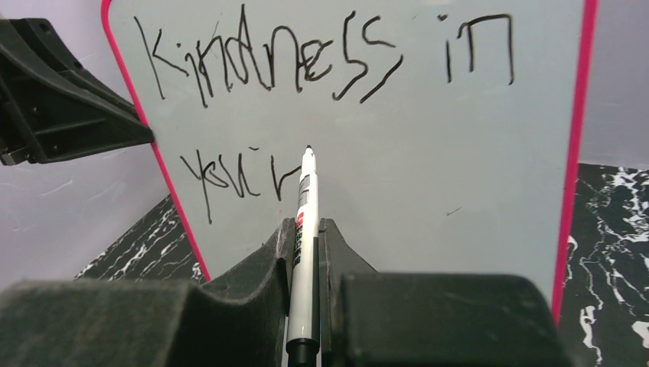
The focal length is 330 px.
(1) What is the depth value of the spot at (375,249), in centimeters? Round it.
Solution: 26 centimeters
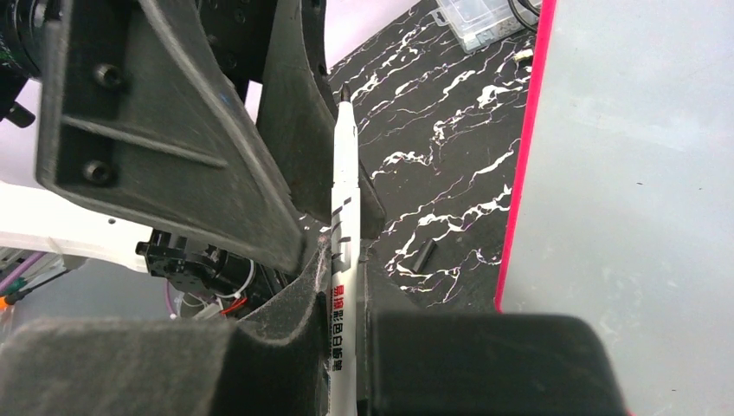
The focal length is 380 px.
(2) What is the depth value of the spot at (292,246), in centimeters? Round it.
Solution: 10 centimeters
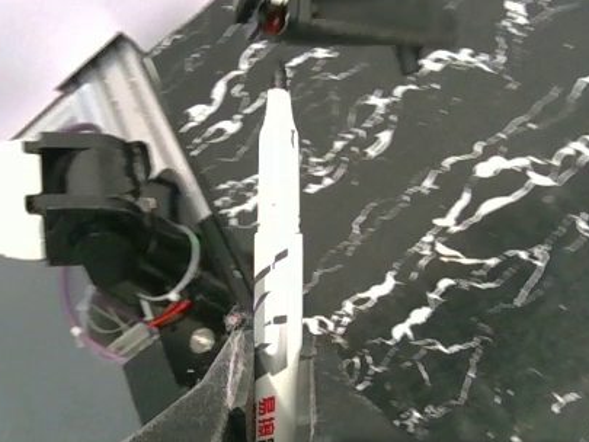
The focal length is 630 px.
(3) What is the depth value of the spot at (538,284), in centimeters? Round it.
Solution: 37 centimeters
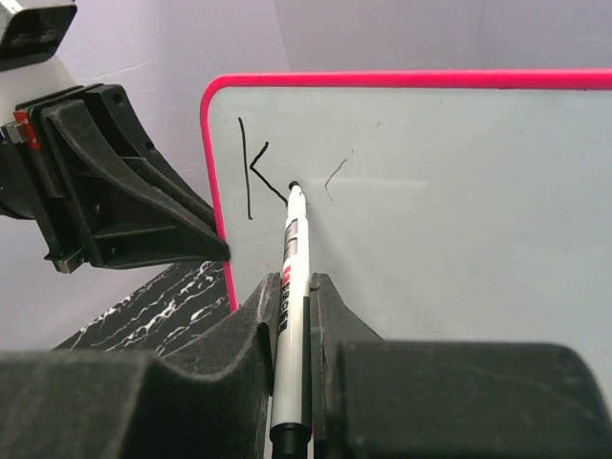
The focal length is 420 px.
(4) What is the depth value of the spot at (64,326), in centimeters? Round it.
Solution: 71 centimeters
